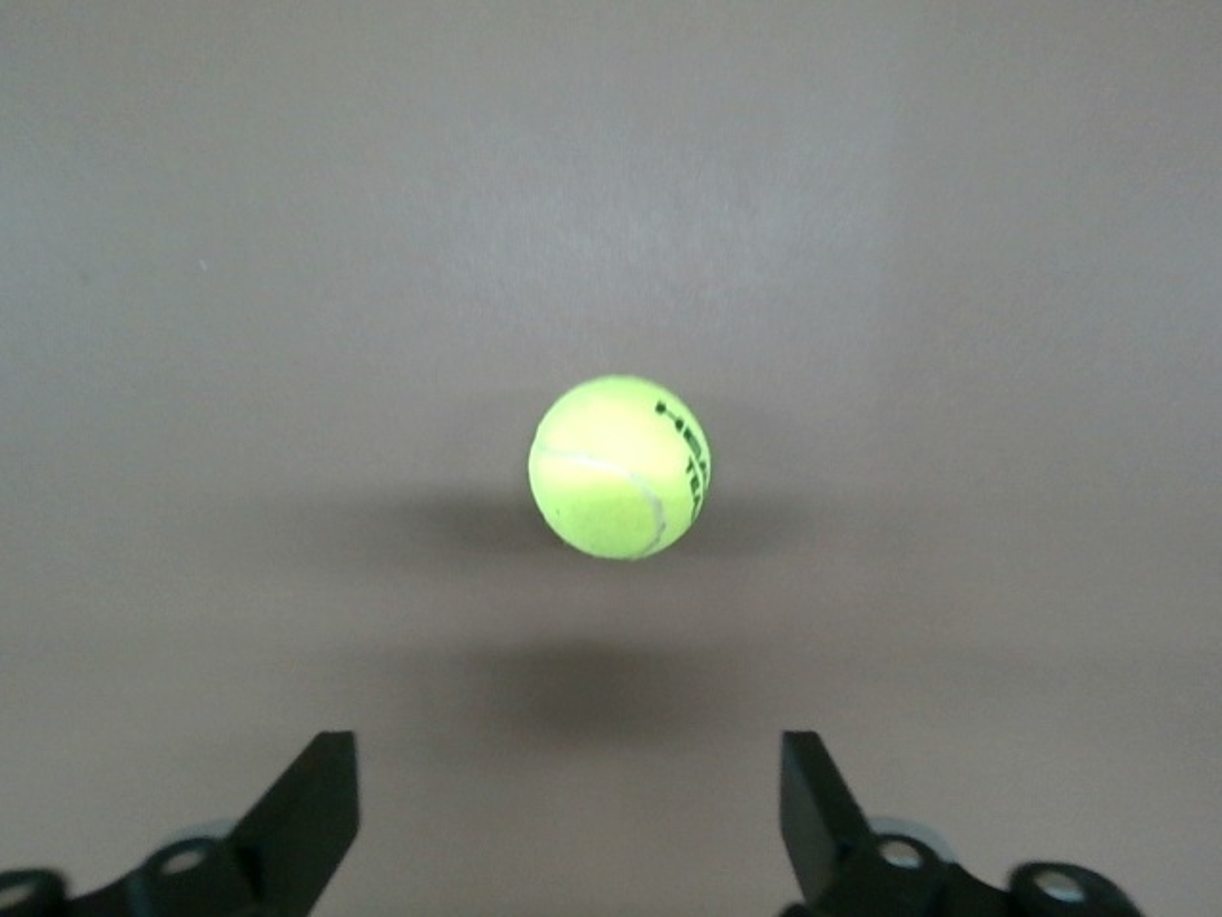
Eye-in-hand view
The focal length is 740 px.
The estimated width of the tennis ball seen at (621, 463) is 6 cm.
